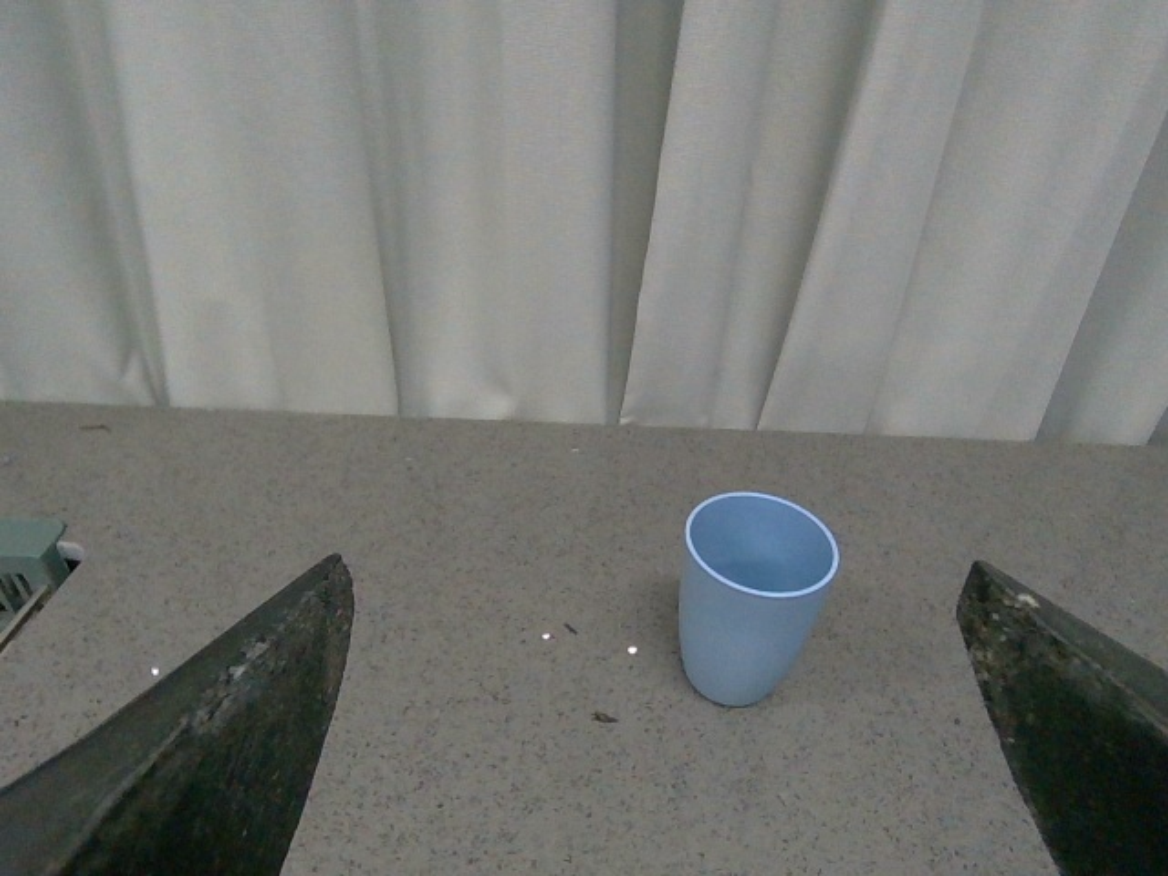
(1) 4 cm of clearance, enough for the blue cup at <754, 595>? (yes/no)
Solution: No.
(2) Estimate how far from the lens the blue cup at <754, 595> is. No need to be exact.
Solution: 34 cm.
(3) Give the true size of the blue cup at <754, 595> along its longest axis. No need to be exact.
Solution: 12 cm.
